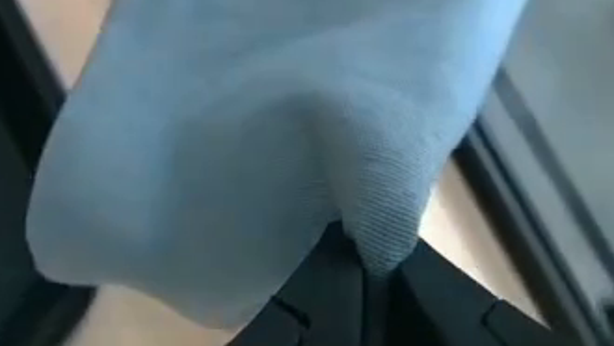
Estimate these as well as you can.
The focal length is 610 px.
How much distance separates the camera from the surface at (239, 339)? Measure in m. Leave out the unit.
0.067
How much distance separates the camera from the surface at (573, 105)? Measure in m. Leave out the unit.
1.821
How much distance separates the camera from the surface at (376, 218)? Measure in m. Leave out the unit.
0.098
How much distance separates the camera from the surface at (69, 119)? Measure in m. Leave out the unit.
0.155
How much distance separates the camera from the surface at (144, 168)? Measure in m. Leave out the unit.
0.150
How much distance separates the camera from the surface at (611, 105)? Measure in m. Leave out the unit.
1.888
